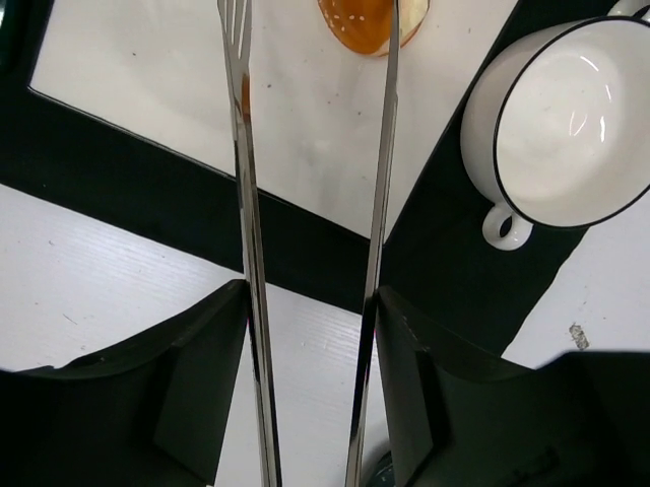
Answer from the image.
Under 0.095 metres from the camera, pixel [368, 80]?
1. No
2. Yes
1

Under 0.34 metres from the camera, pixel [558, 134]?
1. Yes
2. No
1

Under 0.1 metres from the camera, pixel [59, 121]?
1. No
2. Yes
1

